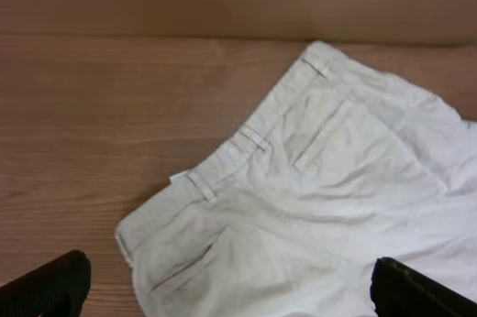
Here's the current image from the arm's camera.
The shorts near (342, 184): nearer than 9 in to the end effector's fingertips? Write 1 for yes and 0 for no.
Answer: 0
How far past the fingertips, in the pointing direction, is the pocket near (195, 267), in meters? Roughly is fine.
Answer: roughly 0.24 m
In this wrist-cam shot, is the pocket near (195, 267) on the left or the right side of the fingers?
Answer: left
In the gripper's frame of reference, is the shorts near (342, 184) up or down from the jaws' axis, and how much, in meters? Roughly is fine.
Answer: 0.15 m down
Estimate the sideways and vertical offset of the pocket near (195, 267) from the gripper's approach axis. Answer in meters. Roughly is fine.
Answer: 0.05 m left, 0.24 m down
